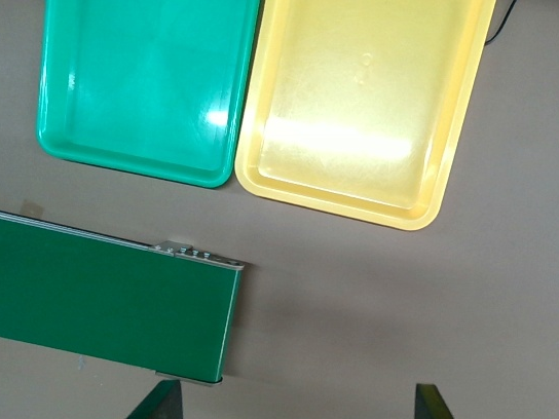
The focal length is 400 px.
1. What planar move lines the claw up with the tray at (x=361, y=82), no forward motion?
a) left 56 millimeters and down 230 millimeters
b) left 56 millimeters and up 230 millimeters
c) right 56 millimeters and up 230 millimeters
d) right 56 millimeters and down 230 millimeters
c)
2. Advance the TCP 200 millimeters along its approach direction: would it remain short of the tray at (x=361, y=82)?
a) Yes
b) No
a)
